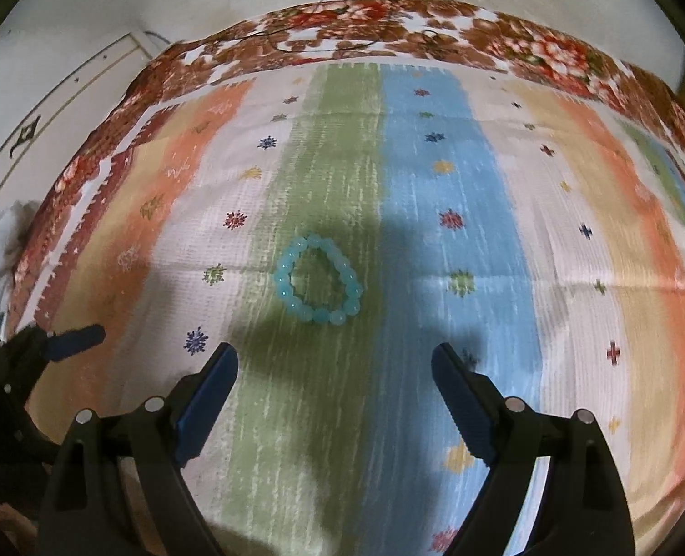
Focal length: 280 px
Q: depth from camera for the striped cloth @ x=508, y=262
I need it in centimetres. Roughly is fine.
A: 19 centimetres
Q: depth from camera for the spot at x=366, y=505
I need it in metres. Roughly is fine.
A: 0.13 metres
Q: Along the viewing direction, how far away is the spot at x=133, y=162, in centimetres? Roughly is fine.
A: 34 centimetres
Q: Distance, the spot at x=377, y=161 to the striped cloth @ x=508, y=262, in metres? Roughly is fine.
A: 0.15 metres
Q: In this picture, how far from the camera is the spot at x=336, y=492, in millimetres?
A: 133 millimetres
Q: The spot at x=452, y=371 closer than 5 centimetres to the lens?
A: no
